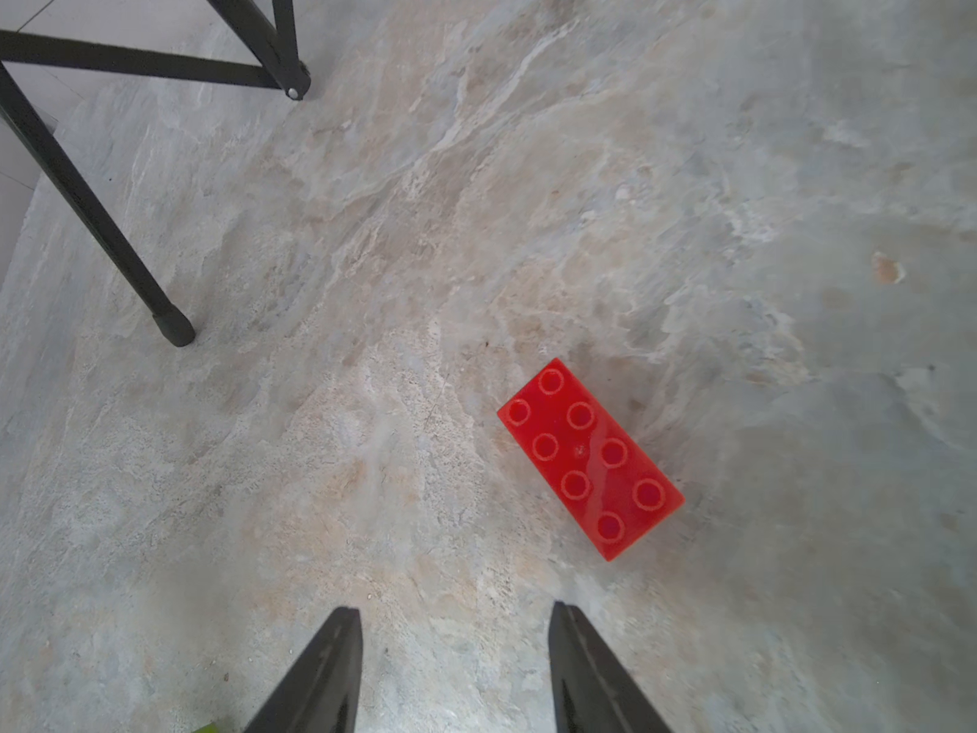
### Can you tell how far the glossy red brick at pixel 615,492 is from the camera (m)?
0.140

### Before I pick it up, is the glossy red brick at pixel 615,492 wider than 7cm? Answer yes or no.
no

